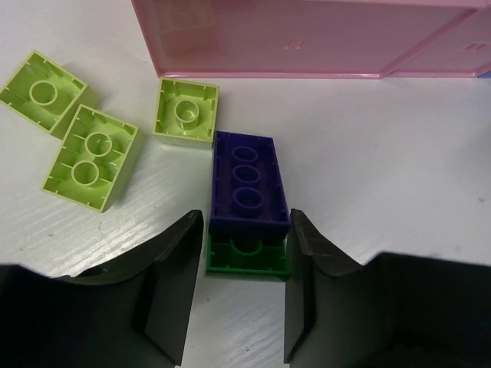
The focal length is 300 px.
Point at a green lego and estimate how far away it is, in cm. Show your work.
Location: (43, 92)
Opposite edges: (32, 121), (66, 71)
Size in the image = sqrt((66 - 32)**2 + (121 - 71)**2) = 60 px
Physical size ~ 3.1 cm
Depth = focal length * physical size / size in the image = 300 * 3.1 / 60 = 15.5 cm
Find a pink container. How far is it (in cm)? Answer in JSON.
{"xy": [209, 38], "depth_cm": 14.4}
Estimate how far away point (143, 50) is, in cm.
18.0
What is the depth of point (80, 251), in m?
0.17
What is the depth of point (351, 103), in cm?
19.8
